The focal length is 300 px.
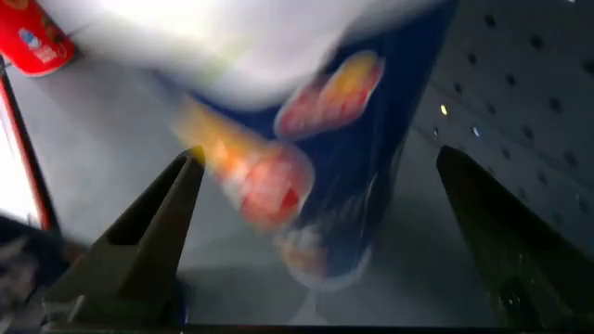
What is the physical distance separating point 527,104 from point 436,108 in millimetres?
69

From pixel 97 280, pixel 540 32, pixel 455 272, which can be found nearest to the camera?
pixel 97 280

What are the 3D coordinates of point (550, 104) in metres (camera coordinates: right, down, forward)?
(0.151, -0.037, 0.181)

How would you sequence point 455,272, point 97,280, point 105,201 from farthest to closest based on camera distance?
point 105,201, point 455,272, point 97,280

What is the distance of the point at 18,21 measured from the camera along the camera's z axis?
12.68 inches

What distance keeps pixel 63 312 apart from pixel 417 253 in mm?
210

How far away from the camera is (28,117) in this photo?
332mm

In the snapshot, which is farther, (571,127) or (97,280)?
(571,127)

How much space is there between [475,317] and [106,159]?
327mm

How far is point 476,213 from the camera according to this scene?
0.308ft

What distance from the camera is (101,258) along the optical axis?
0.074m

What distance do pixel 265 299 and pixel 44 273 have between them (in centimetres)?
12.8

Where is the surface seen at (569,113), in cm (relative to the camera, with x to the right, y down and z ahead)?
(15.7, -3.1, 17.6)

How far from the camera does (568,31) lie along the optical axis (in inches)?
6.10

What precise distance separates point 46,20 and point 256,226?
33.3 centimetres

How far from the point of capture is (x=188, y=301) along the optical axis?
0.220 m

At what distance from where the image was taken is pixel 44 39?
0.342 m

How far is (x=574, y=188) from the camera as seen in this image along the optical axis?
0.197 m

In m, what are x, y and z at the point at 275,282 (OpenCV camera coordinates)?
(-0.014, 0.083, 0.220)

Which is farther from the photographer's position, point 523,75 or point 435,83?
point 435,83

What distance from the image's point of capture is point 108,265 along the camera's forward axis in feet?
0.236

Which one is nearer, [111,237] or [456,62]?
[111,237]

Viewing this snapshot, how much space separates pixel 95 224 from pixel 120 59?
0.701 feet
